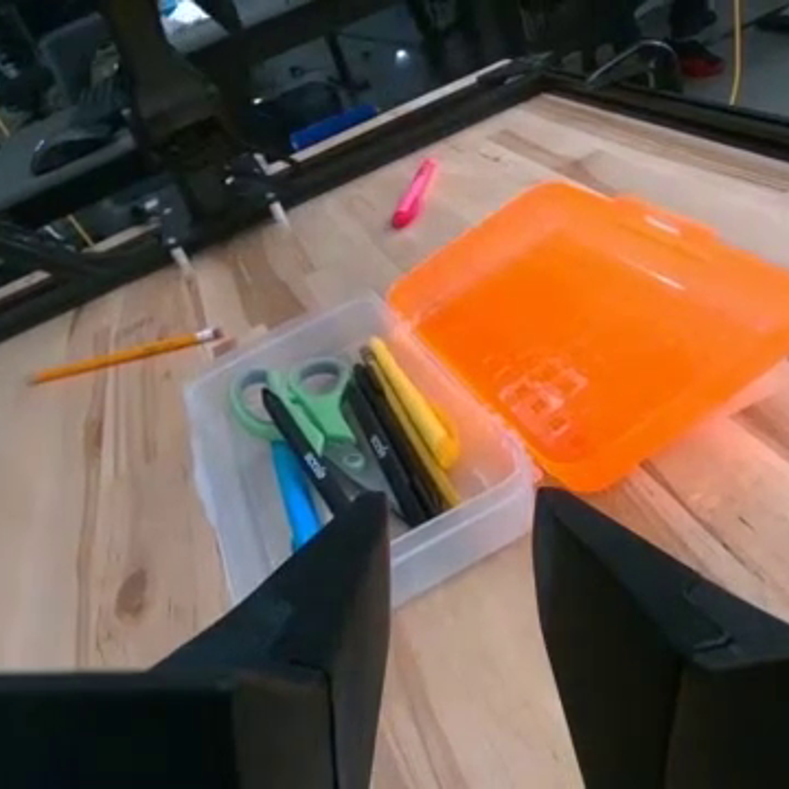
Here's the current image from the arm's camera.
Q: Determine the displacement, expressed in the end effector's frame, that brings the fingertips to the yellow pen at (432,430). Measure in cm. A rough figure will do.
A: right by 1 cm; down by 8 cm; forward by 23 cm
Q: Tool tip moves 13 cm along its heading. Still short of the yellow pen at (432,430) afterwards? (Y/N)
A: Y
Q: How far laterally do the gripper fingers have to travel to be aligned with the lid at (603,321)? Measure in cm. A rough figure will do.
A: right by 10 cm
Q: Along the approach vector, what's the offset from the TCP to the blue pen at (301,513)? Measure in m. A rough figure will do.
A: approx. 0.20 m
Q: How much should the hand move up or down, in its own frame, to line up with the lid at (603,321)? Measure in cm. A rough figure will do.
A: down by 4 cm
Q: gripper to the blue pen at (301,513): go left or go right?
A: left
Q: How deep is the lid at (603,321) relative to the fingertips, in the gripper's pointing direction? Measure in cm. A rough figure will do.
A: approx. 28 cm
